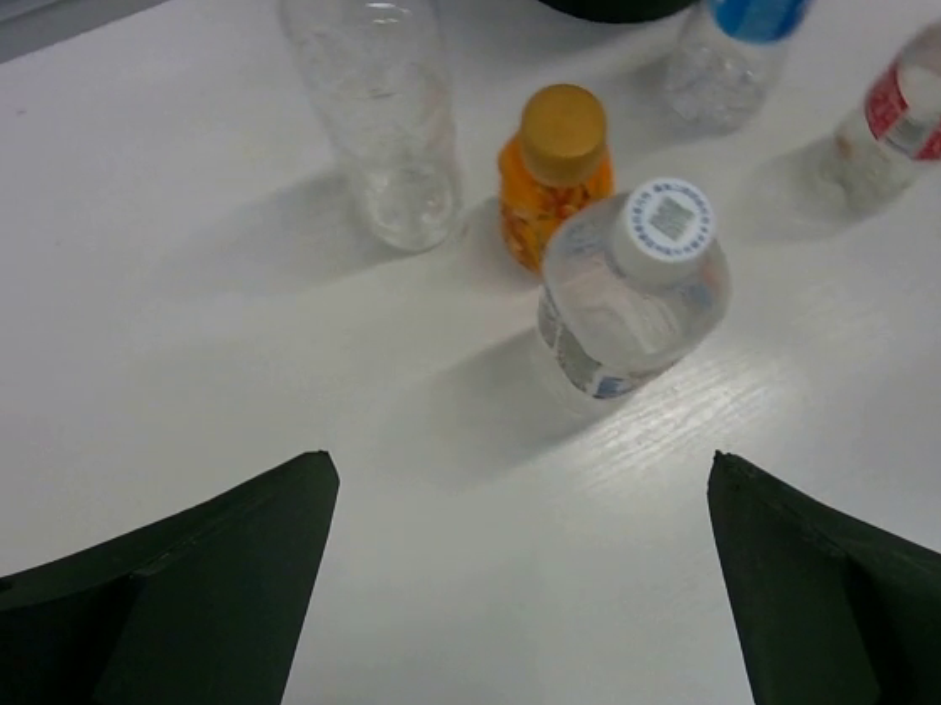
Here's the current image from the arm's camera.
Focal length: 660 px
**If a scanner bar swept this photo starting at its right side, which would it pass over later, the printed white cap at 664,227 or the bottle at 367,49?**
The bottle

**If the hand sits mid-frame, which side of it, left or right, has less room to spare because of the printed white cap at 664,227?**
Right

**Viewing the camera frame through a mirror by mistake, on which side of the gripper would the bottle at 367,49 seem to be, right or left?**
Right

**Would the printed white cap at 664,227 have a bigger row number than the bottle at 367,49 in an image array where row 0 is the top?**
Yes

